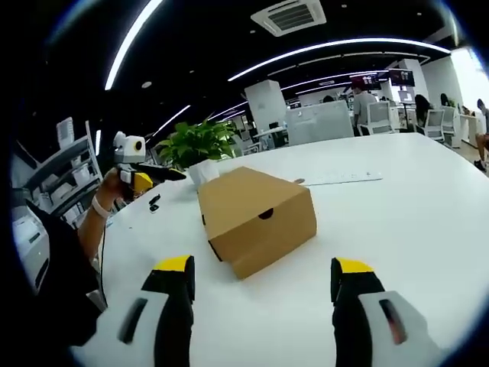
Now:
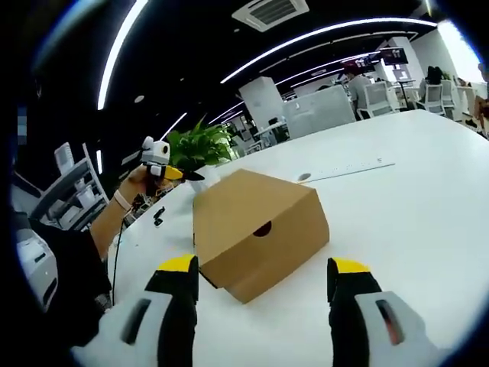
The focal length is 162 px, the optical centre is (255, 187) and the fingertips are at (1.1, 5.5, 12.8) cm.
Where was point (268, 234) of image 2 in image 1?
[270, 218]
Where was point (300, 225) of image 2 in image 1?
[294, 216]
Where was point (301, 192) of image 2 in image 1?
[297, 190]
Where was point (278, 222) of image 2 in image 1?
[278, 211]
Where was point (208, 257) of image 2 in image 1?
[217, 232]
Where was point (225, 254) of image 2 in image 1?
[233, 231]
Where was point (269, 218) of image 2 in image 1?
[271, 206]
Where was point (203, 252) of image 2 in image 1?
[212, 229]
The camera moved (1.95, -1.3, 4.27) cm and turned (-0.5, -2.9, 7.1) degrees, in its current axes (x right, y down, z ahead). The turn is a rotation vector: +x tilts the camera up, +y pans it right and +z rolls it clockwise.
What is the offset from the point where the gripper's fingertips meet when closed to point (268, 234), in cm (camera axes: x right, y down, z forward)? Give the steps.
Match in image 1: (270, 218)
Lens distortion: small
Corrected for the turn = (270, 218) rotated by (0.5, 2.9, -7.1) degrees = (282, 214)
Disparity in y = 214 − 234 = -20 px
Pixels from centre = 214 − 187 = 27 px
Depth = (focal length × move down − pixels from centre × move ahead) ÷ disparity = (162 × (-1.3) − 27 × 4.27) ÷ (-20) = (-210.6 − 115.29) ÷ (-20) = -325.89 ÷ (-20) = 16.3 cm
Right of the camera ≈ 1.3 cm
Down from the camera ≈ 4.9 cm
Offset = (right, down, depth) − fingertips = (1.3, 4.9, 16.3) − (1.1, 5.5, 12.8) = (0.2, -0.6, 3.5) cm
Between the fingers? no
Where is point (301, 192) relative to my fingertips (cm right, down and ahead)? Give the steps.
Match in image 1: (297, 190)
Lens distortion: small
Corrected for the turn = (297, 190) rotated by (0.5, 2.9, -7.1) degrees = (306, 183)
Disparity in y = 183 − 192 = -9 px, too small to triangulate
Depth ≈ 18.5 cm
Right of the camera ≈ 5.4 cm
Down from the camera ≈ 0.5 cm
Offset = (right, down, depth) − fingertips = (5.4, 0.5, 18.5) − (1.1, 5.5, 12.8) = (4.3, -5.0, 5.7) cm
Between the fingers? no
